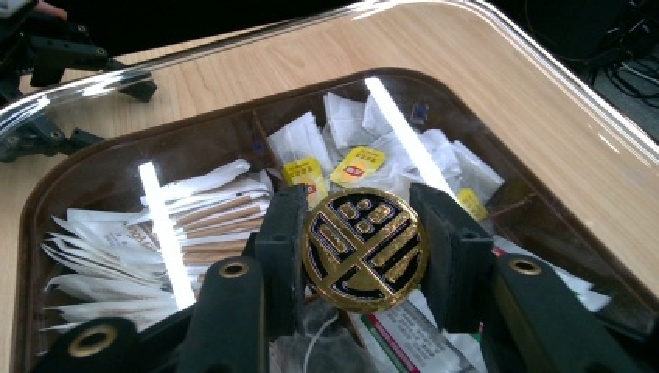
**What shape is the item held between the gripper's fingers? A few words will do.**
A flat, round disc

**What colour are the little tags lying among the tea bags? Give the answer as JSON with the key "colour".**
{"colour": "yellow"}

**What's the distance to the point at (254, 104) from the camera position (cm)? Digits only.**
21.7

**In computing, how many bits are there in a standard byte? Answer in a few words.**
Eight bits

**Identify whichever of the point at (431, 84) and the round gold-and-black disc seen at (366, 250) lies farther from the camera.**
point at (431, 84)

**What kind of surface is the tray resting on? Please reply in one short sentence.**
The tray is resting on a light wood-look surface.

